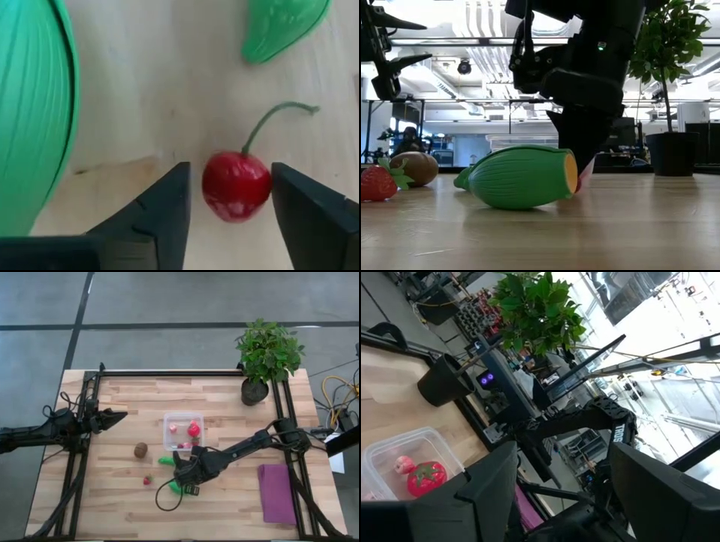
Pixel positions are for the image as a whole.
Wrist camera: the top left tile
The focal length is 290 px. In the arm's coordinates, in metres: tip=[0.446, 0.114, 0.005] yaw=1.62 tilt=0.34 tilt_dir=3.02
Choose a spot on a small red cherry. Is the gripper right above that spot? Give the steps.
Small red cherry: at (236, 186)
Where the gripper would land: (239, 176)
Offset right in the picture ≈ -0.002 m
Offset up in the picture ≈ -0.003 m
Picture right, in the arm's axes = (cos(yaw), sin(yaw)) = (cos(1.62), sin(1.62)) = (-0.049, 0.999)
Picture up, in the arm's axes = (-sin(yaw), cos(yaw)) = (-0.999, -0.049)
Move = offset right × picture right + offset up × picture up = -0.002 × (-0.049, 0.999) + (-0.003) × (-0.999, -0.049) = (0.003, -0.002) m
Target = tip + move = (0.446, 0.114) + (0.003, -0.002) = (0.449, 0.112) m
Distance to move = √(0.003² + (-0.002)²) = 0.004 m
Lined up (within 0.02 m)? 0.004 < 0.02, so yes
